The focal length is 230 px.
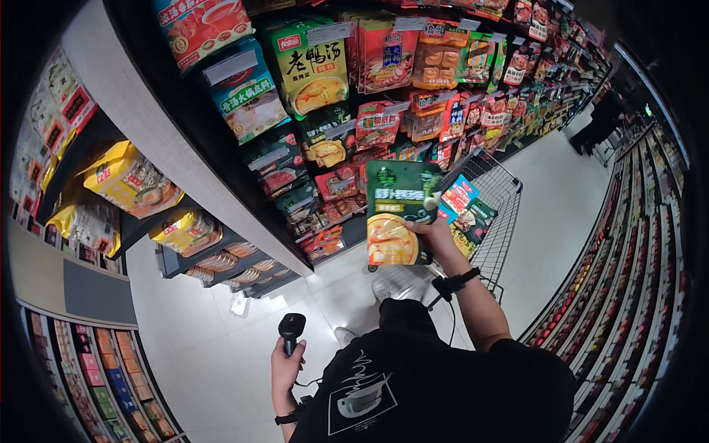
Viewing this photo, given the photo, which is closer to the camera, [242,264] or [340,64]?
[340,64]

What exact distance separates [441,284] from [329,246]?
3.410ft

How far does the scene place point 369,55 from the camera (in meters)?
0.481

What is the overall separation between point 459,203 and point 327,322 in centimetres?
115.1

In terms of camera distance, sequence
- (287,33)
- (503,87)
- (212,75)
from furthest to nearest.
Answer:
(503,87)
(287,33)
(212,75)

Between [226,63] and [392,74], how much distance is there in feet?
1.544

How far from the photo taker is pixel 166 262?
2.064ft

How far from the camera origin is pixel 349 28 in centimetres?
32.7

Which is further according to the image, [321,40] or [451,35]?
[451,35]

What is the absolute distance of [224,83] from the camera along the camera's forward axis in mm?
371

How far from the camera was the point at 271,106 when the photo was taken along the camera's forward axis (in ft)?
1.603

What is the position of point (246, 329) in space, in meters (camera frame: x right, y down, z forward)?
(-0.831, 0.831, 1.473)

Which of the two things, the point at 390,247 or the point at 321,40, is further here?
the point at 390,247

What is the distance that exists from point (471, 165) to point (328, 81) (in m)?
1.071

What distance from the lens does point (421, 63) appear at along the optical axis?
608mm

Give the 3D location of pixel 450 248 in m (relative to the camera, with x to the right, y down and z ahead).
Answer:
(0.223, 0.060, 0.488)

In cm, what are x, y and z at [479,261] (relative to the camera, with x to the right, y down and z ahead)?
(64.8, 20.3, 103.3)

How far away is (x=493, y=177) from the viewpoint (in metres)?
1.170

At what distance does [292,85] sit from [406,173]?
1.229ft

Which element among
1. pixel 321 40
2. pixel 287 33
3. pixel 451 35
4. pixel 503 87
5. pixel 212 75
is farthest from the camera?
pixel 503 87

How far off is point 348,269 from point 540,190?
207.0 centimetres

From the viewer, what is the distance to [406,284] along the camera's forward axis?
5.275 feet

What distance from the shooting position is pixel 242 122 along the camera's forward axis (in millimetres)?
474
